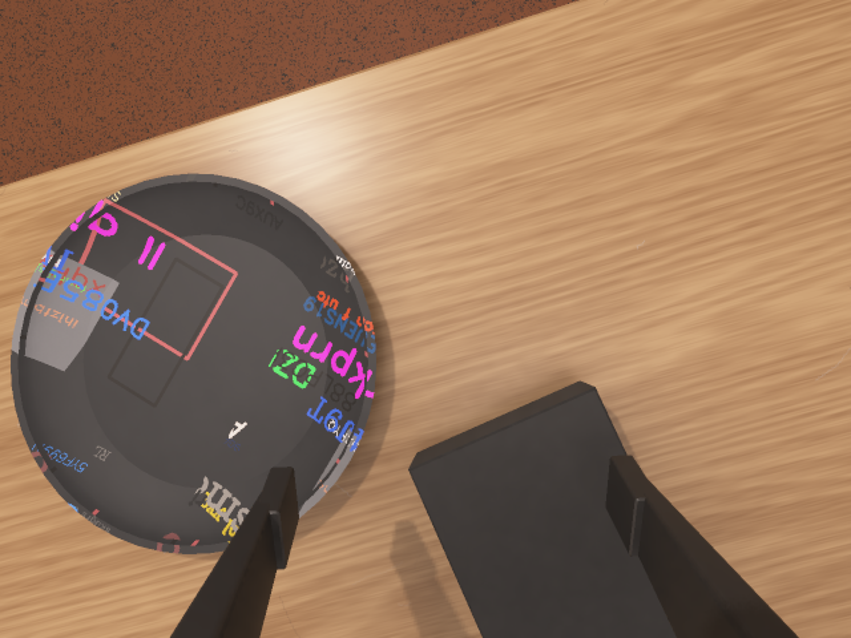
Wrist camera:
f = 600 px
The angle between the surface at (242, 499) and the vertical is 61°.
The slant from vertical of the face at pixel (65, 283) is 57°.
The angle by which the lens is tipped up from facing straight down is 5°.
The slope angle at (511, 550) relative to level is 0°.
